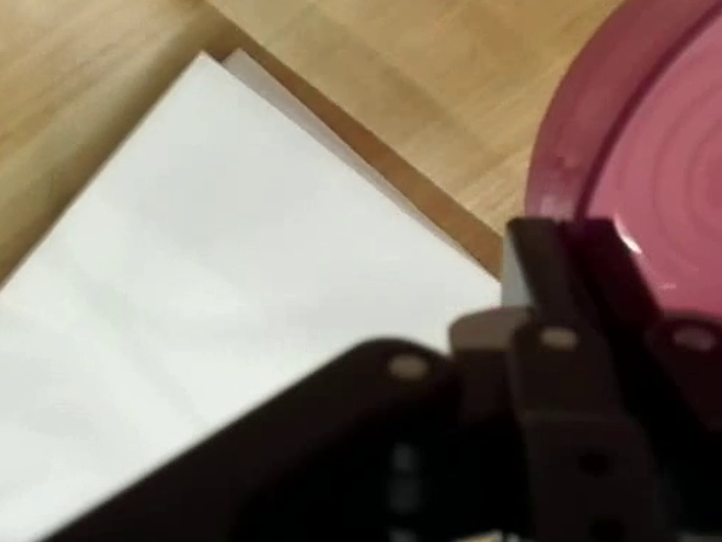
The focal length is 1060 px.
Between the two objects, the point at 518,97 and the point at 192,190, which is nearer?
the point at 192,190

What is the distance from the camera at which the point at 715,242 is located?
0.22 meters

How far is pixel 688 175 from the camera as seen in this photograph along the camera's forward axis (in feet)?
0.70

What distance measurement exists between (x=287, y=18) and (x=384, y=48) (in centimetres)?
3.2

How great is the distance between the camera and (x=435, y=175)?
354mm

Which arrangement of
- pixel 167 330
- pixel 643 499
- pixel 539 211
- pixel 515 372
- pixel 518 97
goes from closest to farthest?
1. pixel 643 499
2. pixel 515 372
3. pixel 539 211
4. pixel 167 330
5. pixel 518 97

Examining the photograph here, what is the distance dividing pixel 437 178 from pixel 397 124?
0.94 inches

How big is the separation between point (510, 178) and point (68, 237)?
0.480ft

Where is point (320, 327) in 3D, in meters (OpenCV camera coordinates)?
(-0.013, 0.017, 0.332)

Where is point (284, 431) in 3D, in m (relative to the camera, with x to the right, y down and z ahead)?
(-0.008, 0.016, 0.108)

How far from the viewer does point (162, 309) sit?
0.32 meters

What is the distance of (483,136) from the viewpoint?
1.148 ft

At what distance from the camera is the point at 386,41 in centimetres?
33.2

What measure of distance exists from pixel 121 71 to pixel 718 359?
243 mm

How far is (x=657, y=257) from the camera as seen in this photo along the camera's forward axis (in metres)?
0.22

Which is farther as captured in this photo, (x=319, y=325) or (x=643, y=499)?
(x=319, y=325)

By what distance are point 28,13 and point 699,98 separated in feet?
0.67

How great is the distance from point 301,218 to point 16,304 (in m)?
0.09

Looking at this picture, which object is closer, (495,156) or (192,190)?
(192,190)

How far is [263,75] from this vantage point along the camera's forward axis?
32.1 cm

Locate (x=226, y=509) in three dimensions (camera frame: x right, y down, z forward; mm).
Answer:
(-12, 21, 98)

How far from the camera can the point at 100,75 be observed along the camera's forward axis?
32.4 centimetres

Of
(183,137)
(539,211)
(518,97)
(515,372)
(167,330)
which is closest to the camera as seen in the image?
(515,372)
